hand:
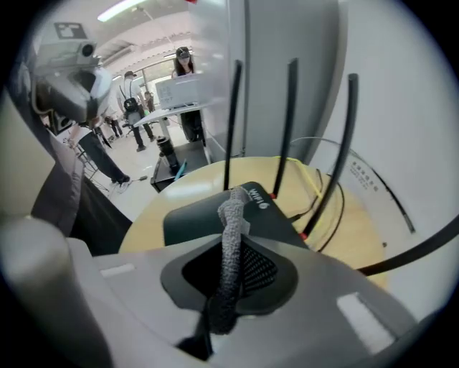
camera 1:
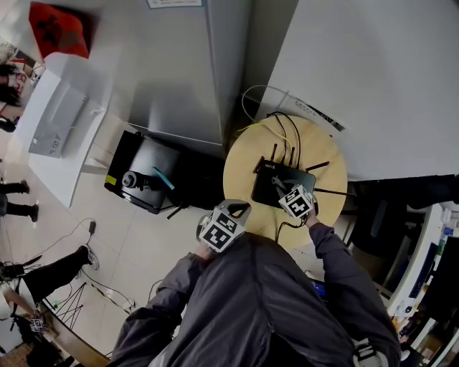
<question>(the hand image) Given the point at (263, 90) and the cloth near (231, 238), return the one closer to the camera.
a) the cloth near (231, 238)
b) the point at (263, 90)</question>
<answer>a)</answer>
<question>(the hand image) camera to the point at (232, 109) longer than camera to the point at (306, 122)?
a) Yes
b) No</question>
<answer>b)</answer>
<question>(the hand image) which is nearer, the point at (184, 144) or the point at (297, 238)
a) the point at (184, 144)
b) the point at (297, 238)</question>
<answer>b)</answer>
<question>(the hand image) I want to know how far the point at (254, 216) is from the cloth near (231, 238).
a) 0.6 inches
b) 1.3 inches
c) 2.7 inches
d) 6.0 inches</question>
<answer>c)</answer>
